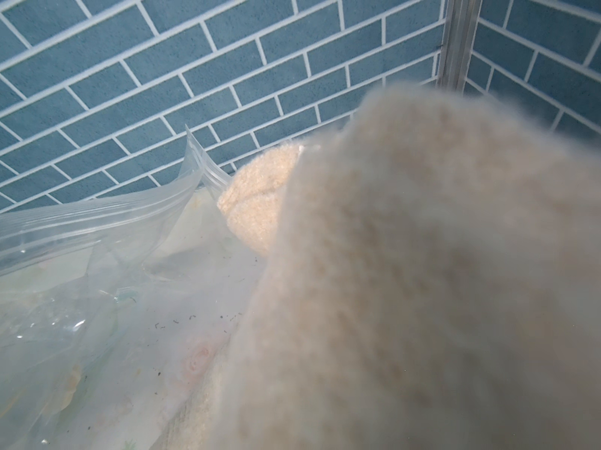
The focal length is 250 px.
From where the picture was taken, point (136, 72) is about 37.1 centimetres away.
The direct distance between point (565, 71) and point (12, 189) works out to 85.2 centimetres.
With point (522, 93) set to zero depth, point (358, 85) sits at 9.2 centimetres.
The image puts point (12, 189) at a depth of 44.9 centimetres.
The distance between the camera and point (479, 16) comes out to 40.1 centimetres.
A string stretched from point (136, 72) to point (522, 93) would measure 55.0 centimetres.
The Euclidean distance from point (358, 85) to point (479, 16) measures 18.9 centimetres.
